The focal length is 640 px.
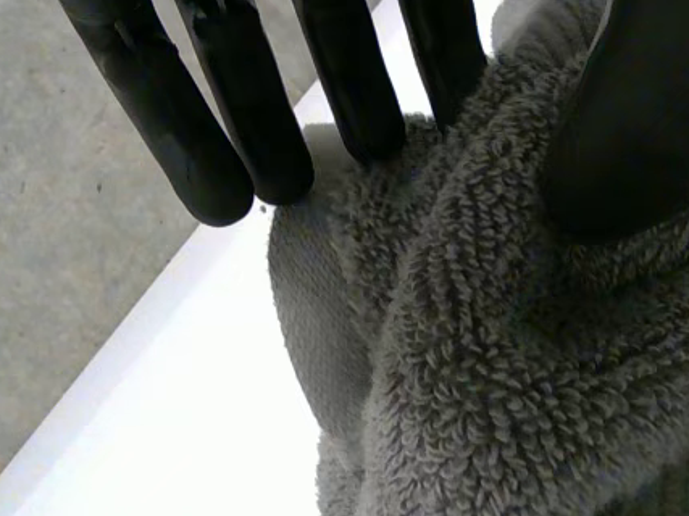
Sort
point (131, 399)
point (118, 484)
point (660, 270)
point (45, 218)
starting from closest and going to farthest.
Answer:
point (660, 270)
point (118, 484)
point (131, 399)
point (45, 218)

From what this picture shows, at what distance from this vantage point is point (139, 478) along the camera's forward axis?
13.90 inches

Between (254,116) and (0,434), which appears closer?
(254,116)

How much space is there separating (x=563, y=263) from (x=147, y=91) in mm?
77

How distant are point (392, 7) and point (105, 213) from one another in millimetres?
361

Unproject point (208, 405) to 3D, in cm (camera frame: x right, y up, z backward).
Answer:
(-7.0, -7.7, -34.3)

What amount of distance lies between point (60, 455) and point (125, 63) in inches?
18.55

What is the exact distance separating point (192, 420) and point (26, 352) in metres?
0.370

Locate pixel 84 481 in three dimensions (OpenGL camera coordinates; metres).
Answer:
(-0.163, -0.141, -0.422)

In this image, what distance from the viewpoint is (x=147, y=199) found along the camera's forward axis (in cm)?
65.8

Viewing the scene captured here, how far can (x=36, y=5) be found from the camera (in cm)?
59.5

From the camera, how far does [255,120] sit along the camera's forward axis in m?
0.129

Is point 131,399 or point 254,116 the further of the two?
point 131,399

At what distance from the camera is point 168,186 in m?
0.663

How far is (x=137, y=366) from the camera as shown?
19.83 inches

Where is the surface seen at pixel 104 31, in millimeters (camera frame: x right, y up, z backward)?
(-42, 40, -112)

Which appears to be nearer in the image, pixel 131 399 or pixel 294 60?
pixel 131 399

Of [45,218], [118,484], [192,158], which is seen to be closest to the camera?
[192,158]

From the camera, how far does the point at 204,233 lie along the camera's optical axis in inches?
25.14

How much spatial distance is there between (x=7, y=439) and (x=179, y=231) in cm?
25.6

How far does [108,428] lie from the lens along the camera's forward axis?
45.6 centimetres

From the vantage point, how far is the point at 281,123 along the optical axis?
0.427ft

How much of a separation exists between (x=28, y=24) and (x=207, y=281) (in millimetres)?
308
